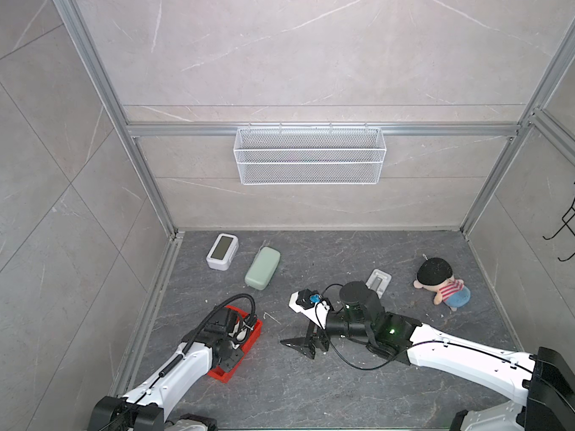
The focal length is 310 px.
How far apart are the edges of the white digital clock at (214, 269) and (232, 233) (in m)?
0.147
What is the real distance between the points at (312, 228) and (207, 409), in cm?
74.4
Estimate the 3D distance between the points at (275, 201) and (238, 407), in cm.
70.9
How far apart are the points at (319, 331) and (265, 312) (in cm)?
39.9
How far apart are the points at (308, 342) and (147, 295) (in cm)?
74.3
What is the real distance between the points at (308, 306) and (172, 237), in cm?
87.2
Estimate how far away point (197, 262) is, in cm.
112.9
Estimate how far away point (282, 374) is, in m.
0.870
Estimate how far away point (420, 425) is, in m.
0.791
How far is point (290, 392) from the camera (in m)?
0.840
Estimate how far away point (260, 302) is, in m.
1.023
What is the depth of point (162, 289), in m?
1.079
